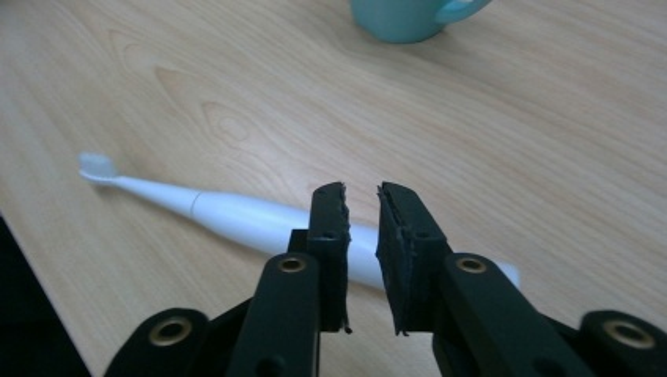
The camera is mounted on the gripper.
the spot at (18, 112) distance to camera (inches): 9.5
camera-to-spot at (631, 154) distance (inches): 6.9
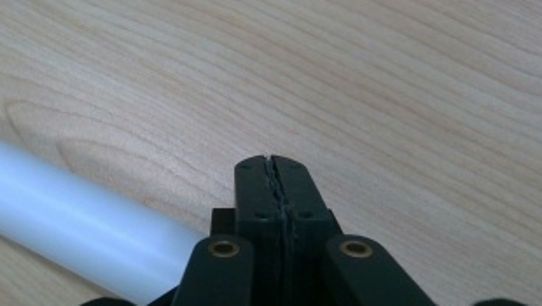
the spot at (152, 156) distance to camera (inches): 5.1
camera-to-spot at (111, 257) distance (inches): 3.4
